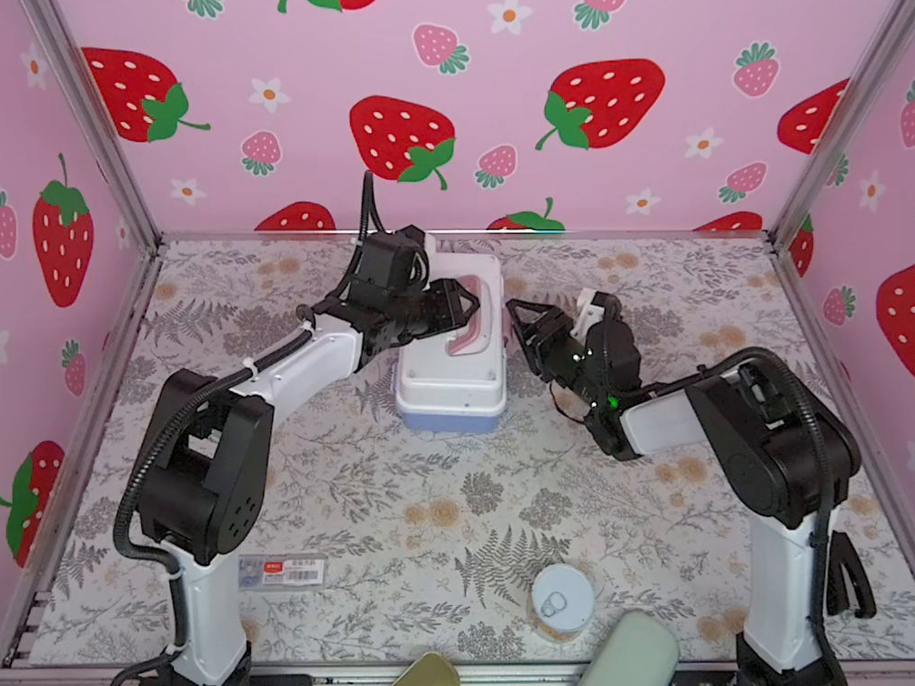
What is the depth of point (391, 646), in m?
0.81
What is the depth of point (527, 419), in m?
1.00
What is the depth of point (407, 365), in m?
0.91
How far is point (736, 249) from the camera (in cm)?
122.9
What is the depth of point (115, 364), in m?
1.11
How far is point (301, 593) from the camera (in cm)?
84.0
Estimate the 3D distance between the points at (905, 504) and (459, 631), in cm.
68.0
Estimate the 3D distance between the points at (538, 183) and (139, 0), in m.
0.69
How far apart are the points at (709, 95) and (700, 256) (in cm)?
29.2
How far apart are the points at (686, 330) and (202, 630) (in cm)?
85.1
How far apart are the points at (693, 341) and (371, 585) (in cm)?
63.6
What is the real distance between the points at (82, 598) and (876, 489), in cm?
108.1
